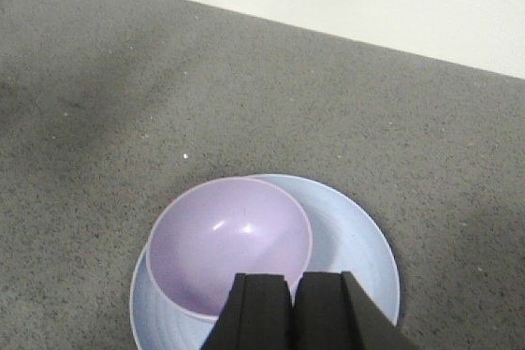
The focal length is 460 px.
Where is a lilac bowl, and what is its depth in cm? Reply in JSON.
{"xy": [231, 226], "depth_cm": 42.5}
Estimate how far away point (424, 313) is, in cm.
39.3
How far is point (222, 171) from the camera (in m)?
0.492
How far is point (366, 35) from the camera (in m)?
0.629
